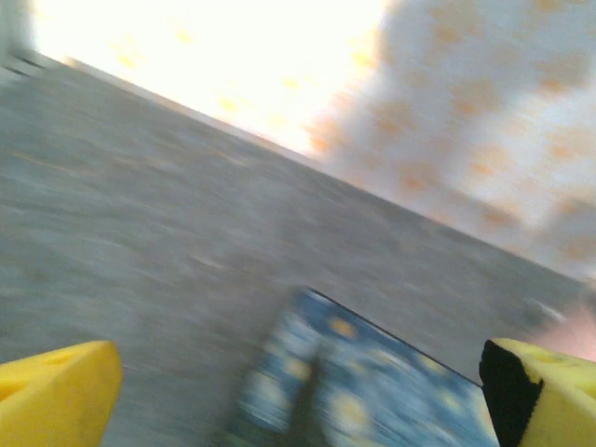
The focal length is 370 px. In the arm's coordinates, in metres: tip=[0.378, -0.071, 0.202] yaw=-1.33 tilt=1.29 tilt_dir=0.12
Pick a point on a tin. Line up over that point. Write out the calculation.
Tin: pixel (391, 373)
Where the gripper would land: below the image
Error right in the image ≈ 0.112 m
Error up in the image ≈ 0.064 m
Image right, in the arm's axes = (cos(yaw), sin(yaw)) = (cos(-1.33), sin(-1.33)) = (0.238, -0.971)
Image up, in the arm's axes = (-sin(yaw), cos(yaw)) = (0.971, 0.238)
Move = error right × image right + error up × image up = 0.112 × (0.238, -0.971) + 0.064 × (0.971, 0.238) = (0.089, -0.094) m
New position = tip + move = (0.378, -0.071) + (0.089, -0.094) = (0.467, -0.165) m
Distance to move = √(0.089² + (-0.094)²) = 0.129 m
Lined up before moving (within 0.02 m)? 0.129 ≥ 0.02, so no
